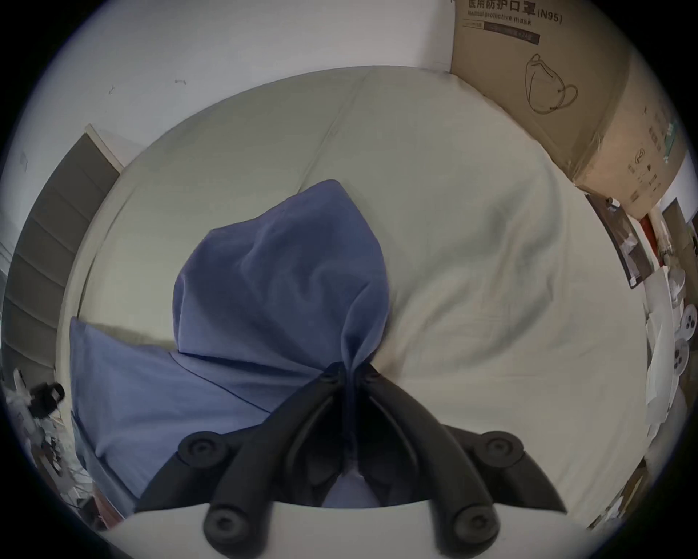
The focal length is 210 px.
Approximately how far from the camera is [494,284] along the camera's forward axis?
12.4 cm

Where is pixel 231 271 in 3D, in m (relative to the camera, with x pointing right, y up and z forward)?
(-0.085, 0.006, 0.135)

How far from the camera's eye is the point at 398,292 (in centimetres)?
13.0

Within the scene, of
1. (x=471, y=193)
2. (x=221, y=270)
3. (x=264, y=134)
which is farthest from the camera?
(x=264, y=134)

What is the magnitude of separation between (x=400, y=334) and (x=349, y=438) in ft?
0.215

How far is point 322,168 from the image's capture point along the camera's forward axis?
186 mm

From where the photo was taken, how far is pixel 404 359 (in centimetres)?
11.3

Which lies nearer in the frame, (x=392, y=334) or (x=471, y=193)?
(x=392, y=334)

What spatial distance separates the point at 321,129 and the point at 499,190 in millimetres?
225

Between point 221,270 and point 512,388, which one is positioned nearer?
point 512,388

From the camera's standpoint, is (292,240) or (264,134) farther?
(264,134)

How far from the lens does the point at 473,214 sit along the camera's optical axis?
5.82 inches

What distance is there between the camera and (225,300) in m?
0.127

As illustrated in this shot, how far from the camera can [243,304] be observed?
0.128 meters

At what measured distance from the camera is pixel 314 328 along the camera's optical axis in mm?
122

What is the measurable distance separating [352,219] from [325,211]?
0.022 m

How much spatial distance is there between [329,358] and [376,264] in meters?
0.066

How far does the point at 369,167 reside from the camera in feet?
0.588

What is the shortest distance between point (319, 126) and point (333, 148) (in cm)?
7.3

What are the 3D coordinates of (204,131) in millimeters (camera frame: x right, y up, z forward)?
(-339, 346, 321)

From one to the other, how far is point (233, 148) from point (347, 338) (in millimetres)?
316

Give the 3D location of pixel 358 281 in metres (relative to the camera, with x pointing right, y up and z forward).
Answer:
(0.006, -0.001, 0.131)

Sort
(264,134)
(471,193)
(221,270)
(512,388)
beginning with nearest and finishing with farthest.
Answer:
(512,388), (221,270), (471,193), (264,134)
